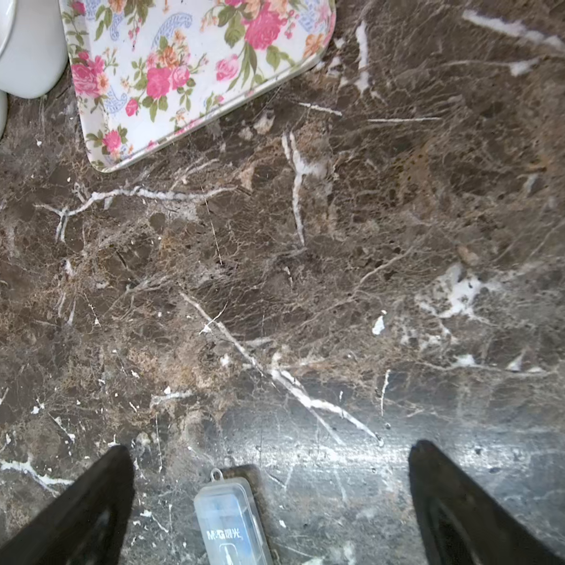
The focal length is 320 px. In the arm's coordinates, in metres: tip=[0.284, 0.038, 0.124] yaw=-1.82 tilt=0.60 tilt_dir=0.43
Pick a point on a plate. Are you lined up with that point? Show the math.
Plate: at (170, 61)
Going straight down, the gripper lands at: (343, 364)
Error right in the picture ≈ -0.134 m
Error up in the picture ≈ 0.204 m
Picture right, in the arm's axes = (cos(yaw), sin(yaw)) = (cos(-1.82), sin(-1.82)) = (-0.247, -0.969)
Picture up, in the arm's axes = (-sin(yaw), cos(yaw)) = (0.969, -0.247)
Move = error right × picture right + error up × picture up = -0.134 × (-0.247, -0.969) + 0.204 × (0.969, -0.247) = (0.231, 0.079) m
New position = tip + move = (0.284, 0.038) + (0.231, 0.079) = (0.515, 0.117) m
Length of the move = √(0.231² + 0.079²) = 0.244 m
Lined up (within 0.02 m)? 0.244 ≥ 0.02, so no
